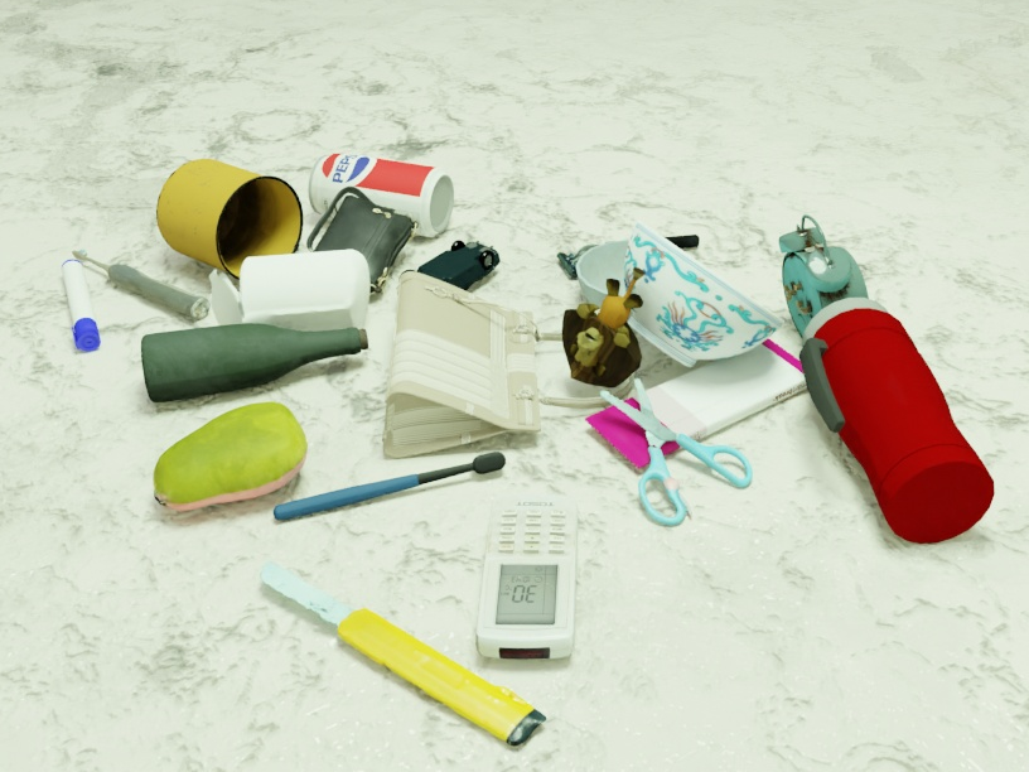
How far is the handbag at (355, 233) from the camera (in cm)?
108.1
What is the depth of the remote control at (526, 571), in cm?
75.2
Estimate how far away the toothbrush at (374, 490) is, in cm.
83.0
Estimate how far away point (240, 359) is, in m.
0.910
